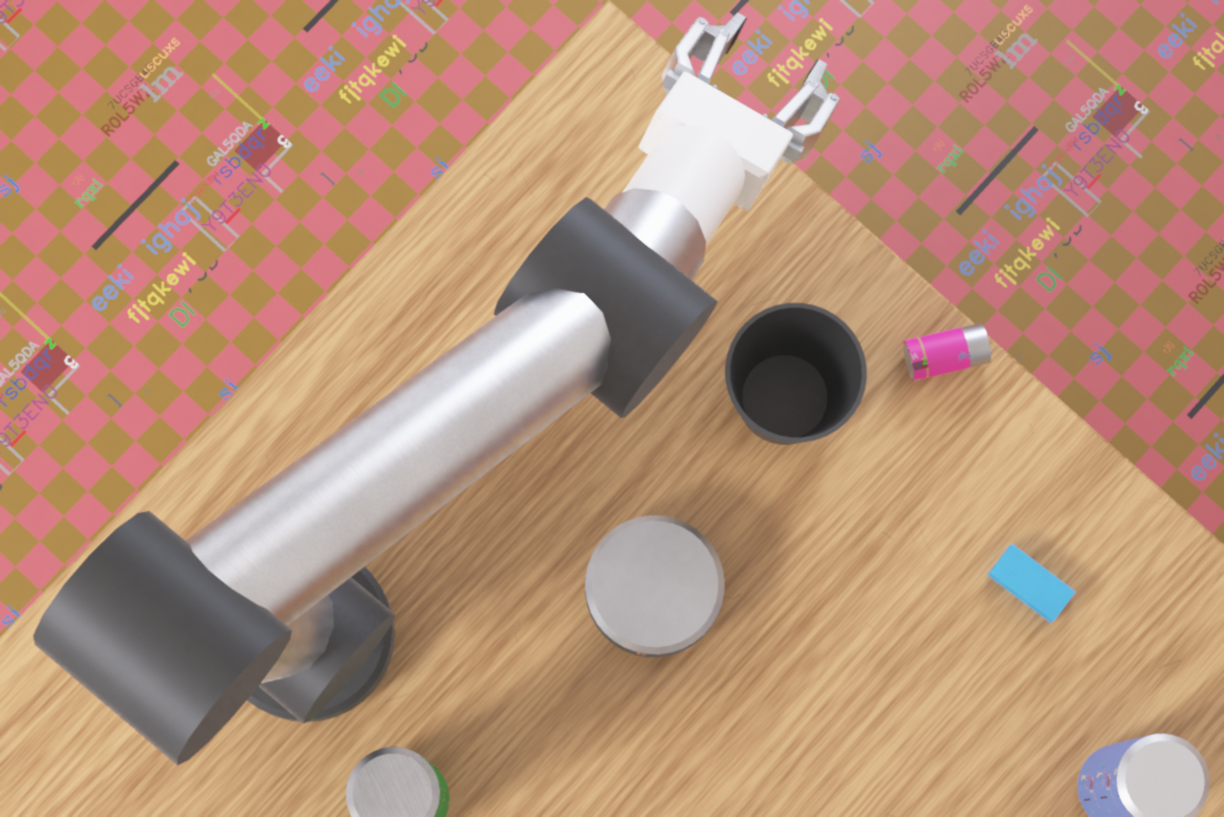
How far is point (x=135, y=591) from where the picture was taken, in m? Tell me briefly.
Point (x=135, y=591) sits about 1.27 m away.
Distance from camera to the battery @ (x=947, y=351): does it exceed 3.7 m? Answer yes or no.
No
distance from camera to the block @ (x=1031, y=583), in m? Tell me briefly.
Approximately 1.72 m.
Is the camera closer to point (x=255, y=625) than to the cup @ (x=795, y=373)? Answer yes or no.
Yes
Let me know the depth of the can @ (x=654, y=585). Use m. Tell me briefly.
Somewhere near 1.69 m.
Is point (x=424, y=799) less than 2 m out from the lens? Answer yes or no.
Yes
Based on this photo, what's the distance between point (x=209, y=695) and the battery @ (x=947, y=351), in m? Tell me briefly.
Roughly 0.63 m in a straight line.
